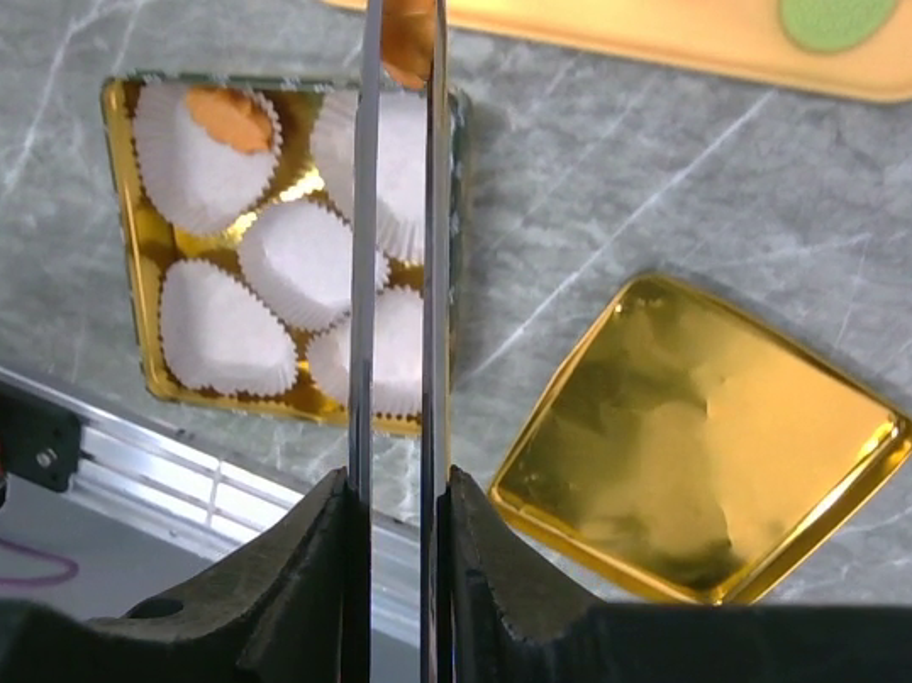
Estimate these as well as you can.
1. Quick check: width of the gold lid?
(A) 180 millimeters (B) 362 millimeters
A
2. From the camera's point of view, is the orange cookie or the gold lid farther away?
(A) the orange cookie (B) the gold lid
B
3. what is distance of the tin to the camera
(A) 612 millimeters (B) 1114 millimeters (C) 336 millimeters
C
